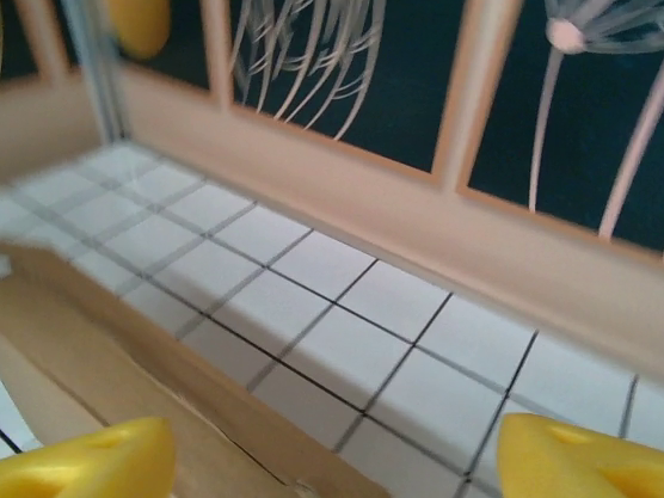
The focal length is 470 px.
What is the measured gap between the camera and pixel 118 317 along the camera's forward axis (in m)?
0.274

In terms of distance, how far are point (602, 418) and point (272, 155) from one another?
502mm

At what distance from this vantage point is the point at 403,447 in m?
0.395

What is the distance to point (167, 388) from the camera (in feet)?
0.790

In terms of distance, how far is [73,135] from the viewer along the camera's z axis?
2.565 feet

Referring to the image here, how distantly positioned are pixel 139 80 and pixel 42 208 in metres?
0.265

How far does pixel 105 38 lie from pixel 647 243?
790 millimetres

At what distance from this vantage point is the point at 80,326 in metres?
0.273

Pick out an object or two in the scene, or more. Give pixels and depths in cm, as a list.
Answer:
- box (99, 357): 25.6 cm

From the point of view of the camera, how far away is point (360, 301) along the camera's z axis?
53.1 centimetres

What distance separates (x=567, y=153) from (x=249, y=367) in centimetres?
36.5

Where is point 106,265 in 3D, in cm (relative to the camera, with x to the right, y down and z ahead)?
(-26.7, 2.0, 55.3)

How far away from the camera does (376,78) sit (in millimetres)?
523

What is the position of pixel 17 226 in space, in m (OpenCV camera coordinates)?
(-0.409, -0.029, 0.602)

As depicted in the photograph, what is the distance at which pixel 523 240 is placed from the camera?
51.4cm

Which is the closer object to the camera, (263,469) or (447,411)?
(263,469)

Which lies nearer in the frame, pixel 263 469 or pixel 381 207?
pixel 263 469

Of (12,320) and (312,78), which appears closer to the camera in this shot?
(12,320)
